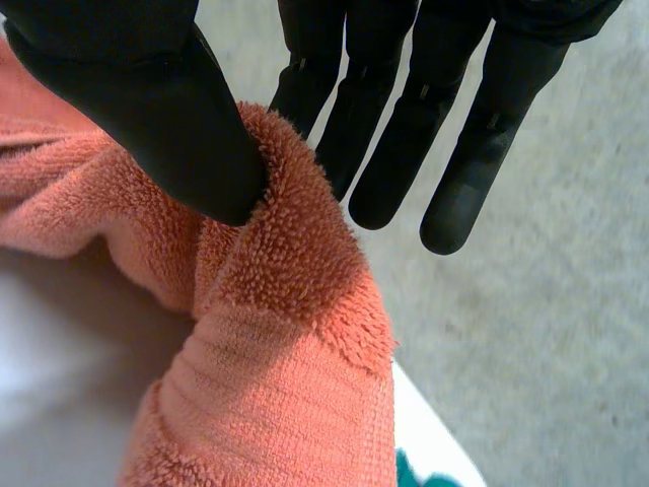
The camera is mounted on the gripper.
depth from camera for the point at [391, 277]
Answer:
0.657 m.
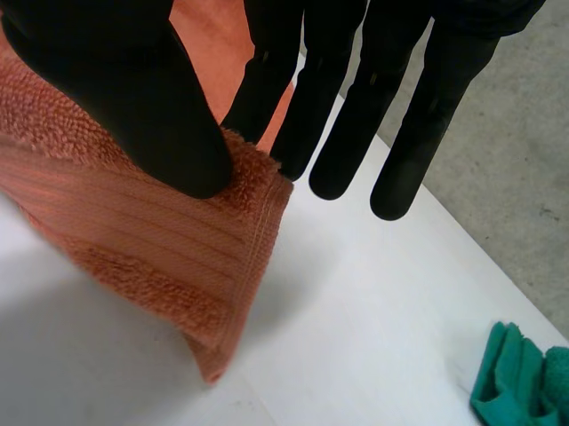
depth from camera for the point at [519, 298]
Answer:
0.531 m.
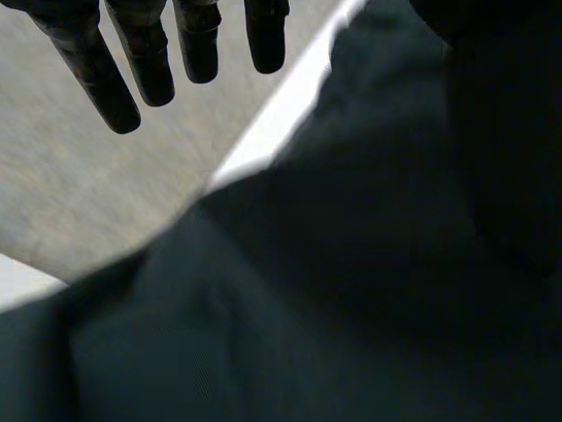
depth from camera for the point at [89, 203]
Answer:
0.532 m.
